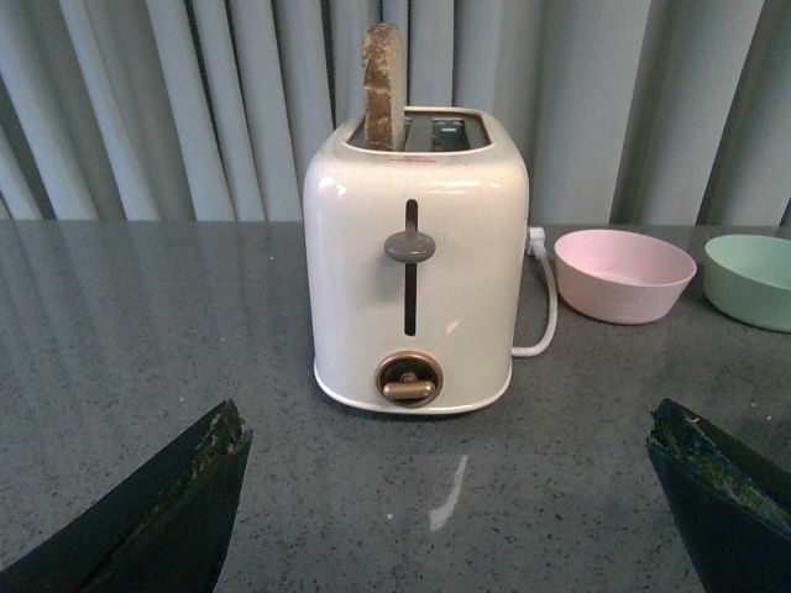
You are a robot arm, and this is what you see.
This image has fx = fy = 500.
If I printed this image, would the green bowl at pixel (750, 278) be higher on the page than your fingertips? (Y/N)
Y
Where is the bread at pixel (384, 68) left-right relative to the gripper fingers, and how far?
1.4 cm left
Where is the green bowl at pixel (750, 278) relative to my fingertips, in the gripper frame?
27.6 cm right, 10.9 cm down, 27.1 cm forward
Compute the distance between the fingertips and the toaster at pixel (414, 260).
12.8 cm
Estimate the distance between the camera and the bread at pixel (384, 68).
29.2 cm
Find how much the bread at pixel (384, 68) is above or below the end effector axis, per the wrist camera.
4.4 cm up
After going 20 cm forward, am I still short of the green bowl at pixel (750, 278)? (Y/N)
Y
